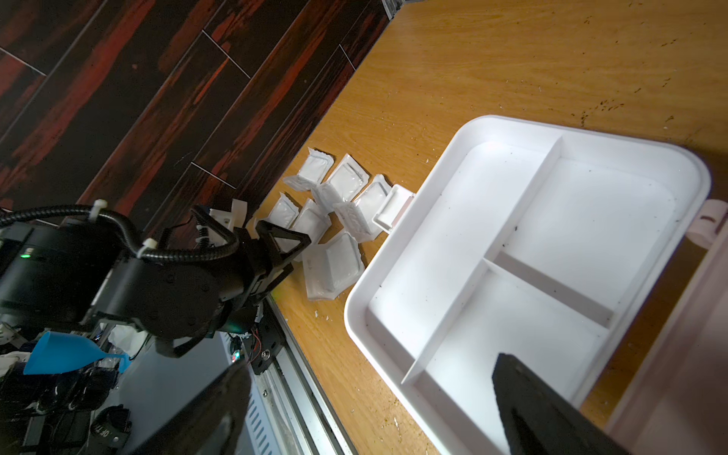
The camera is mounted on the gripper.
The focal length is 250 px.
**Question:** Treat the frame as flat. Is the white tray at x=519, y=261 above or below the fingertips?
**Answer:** above

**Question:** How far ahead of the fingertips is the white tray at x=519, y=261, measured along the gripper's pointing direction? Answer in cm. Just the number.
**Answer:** 9.4

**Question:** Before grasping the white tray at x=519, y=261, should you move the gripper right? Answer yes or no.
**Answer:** yes

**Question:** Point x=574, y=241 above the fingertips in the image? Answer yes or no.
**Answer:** yes

